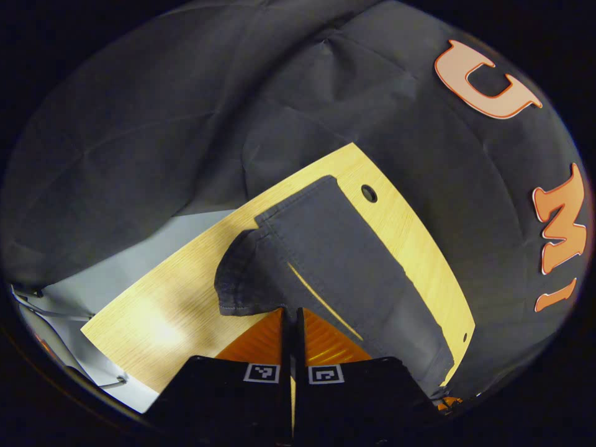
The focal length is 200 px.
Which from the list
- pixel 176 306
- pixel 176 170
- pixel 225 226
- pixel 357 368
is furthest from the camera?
pixel 176 170

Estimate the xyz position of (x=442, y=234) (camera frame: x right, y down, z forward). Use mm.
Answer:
(445, 36, 495)

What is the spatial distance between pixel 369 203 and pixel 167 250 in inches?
38.24

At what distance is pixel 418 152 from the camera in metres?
0.42

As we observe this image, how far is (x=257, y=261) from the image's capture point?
280mm

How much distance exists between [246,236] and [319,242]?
132 mm

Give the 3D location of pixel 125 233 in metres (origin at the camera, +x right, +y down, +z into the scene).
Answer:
(-0.781, 0.048, 0.650)

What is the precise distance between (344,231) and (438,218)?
1.103 feet

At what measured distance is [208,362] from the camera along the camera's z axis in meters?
0.06

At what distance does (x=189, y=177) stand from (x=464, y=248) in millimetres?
1036

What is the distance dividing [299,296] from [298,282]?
2.4 cm

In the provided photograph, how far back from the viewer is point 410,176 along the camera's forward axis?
480mm

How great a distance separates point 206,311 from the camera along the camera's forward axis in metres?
0.22

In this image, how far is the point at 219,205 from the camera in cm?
100.5

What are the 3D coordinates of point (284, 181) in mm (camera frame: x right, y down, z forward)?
(-26, -92, 376)

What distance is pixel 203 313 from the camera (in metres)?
0.22

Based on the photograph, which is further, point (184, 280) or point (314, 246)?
point (314, 246)

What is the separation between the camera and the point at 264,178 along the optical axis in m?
0.87

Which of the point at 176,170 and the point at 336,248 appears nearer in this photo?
the point at 336,248

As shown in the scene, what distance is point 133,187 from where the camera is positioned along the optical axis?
0.51 m

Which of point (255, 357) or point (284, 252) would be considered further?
point (284, 252)

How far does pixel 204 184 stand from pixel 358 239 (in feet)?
2.46

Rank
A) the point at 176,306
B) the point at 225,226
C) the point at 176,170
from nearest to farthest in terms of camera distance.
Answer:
1. the point at 176,306
2. the point at 225,226
3. the point at 176,170
